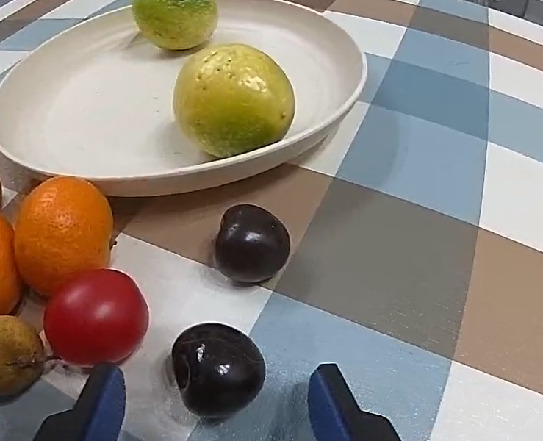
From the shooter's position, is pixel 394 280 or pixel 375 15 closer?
pixel 394 280

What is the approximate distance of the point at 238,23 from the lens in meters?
0.307

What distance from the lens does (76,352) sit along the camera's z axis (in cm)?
12.5

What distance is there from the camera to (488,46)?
1.051ft

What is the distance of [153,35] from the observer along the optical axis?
26.6 cm

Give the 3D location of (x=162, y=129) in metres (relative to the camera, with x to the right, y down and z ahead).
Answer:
(-0.056, -0.048, 0.227)

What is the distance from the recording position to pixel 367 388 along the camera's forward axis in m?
0.136

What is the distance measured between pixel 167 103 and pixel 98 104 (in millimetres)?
44

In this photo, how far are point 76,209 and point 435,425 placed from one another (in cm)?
13.9

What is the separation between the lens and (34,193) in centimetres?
14.5

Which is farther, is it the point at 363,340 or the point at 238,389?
the point at 363,340

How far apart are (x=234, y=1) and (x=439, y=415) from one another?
292 millimetres

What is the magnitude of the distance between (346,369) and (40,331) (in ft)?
0.363

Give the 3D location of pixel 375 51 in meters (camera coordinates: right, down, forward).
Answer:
(0.075, -0.120, 0.298)

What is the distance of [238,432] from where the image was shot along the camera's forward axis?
0.126m

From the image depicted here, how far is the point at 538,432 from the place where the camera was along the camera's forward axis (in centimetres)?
12.1

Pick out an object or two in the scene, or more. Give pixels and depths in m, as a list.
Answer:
- cream plate [76,118]: 0.238 m
- yellow-green citrus [234,100]: 0.178 m
- green citrus [175,13]: 0.258 m

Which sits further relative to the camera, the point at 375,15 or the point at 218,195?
the point at 375,15
